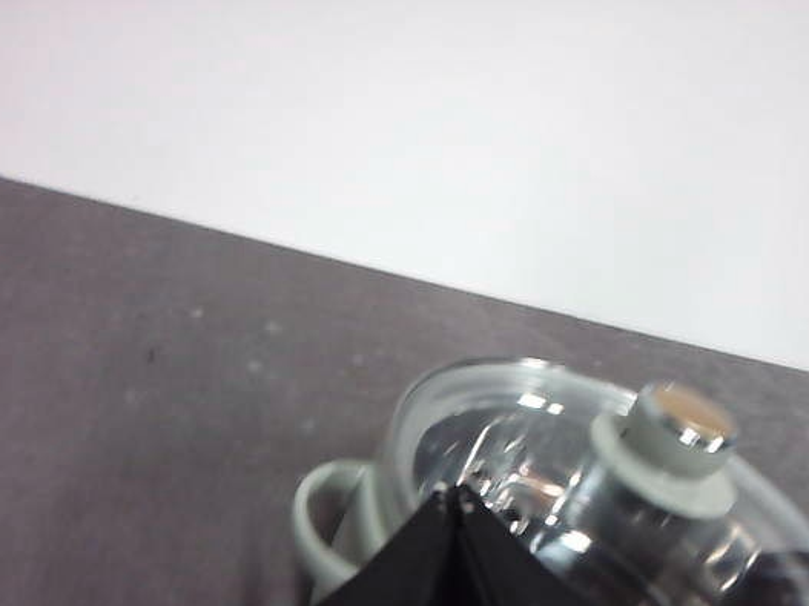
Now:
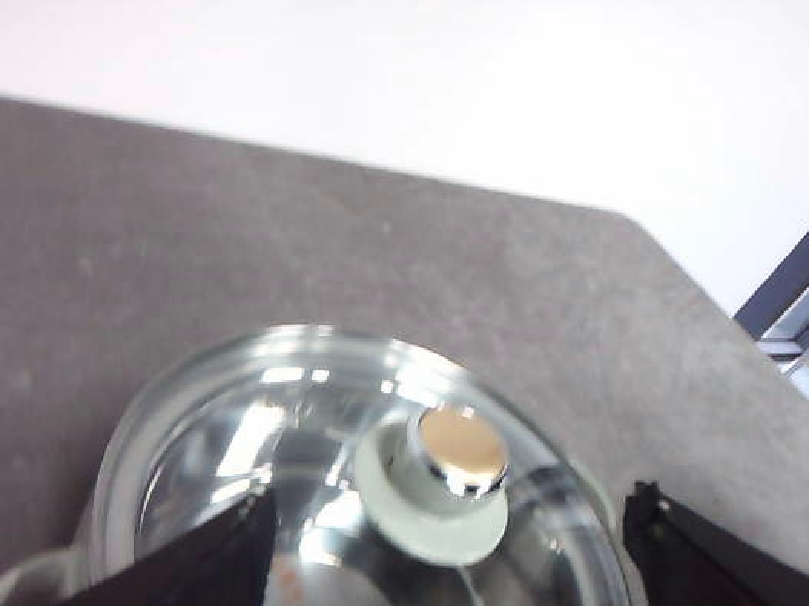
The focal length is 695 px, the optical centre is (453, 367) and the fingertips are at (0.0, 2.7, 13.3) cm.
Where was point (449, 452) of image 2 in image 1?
[681, 412]
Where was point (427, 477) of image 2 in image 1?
[661, 431]
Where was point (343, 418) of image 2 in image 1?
[570, 453]
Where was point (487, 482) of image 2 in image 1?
[717, 440]
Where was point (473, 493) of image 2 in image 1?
[704, 447]
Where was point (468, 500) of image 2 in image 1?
[700, 453]
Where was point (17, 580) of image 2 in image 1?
[329, 474]
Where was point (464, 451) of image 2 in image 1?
[696, 417]
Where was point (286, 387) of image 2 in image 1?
[527, 412]
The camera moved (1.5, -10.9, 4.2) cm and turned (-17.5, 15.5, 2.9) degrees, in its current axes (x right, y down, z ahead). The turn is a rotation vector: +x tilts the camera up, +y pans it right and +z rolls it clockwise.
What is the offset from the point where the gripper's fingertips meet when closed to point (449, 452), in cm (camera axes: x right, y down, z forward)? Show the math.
Match in image 1: (681, 412)
Lens distortion: small
With the camera's turn undone = (681, 412) rotated by (17.5, -15.5, -2.9) degrees = (484, 191)
Shift in y = 191 - 452 = -261 px
Pixels from centre = 191 - 367 = -176 px
Depth = (focal length * move down - pixels from centre * move ahead) / shift = (695 * (-10.9) - (-176) * 4.2) / (-261) = (-7575.5 - (-739.2)) / (-261) = -6836.3 / (-261) = 26.2 cm
Right of the camera = (x - centre x) * depth / focal length = (449 - 453) * 26.2 / 695 = -0.2 cm
Down from the camera = (y - centre y) * depth / focal length = (452 - 367) * 26.2 / 695 = 3.2 cm
From the fingertips = (right, down, depth) - fingertips = (-0.2, 3.2, 26.2) - (0.0, 2.7, 13.3) = (-0.2, 0.5, 12.9) cm
Between the fingers? no
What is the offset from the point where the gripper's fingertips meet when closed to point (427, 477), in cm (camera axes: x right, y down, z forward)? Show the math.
Match in image 1: (661, 431)
Lens distortion: small
With the camera's turn undone = (661, 431) rotated by (17.5, -15.5, -2.9) degrees = (465, 211)
Shift in y = 211 - 477 = -266 px
Pixels from centre = 211 - 367 = -156 px
Depth = (focal length * move down - pixels from centre * move ahead) / shift = (695 * (-10.9) - (-156) * 4.2) / (-266) = (-7575.5 - (-655.2)) / (-266) = -6920.3 / (-266) = 26.0 cm
Right of the camera = (x - centre x) * depth / focal length = (427 - 453) * 26.0 / 695 = -1.0 cm
Down from the camera = (y - centre y) * depth / focal length = (477 - 367) * 26.0 / 695 = 4.1 cm
From the fingertips = (right, down, depth) - fingertips = (-1.0, 4.1, 26.0) - (0.0, 2.7, 13.3) = (-1.0, 1.4, 12.7) cm
Between the fingers? no
